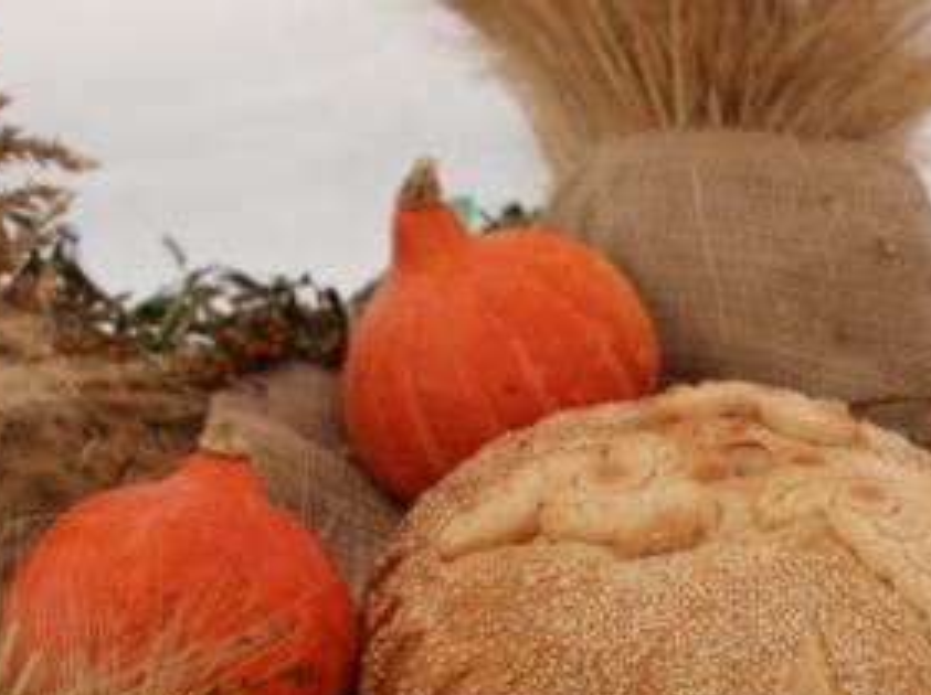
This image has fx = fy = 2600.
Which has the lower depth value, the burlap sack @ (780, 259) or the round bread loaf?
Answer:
the round bread loaf
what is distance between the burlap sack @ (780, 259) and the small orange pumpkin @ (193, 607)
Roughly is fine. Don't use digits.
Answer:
twenty-nine centimetres
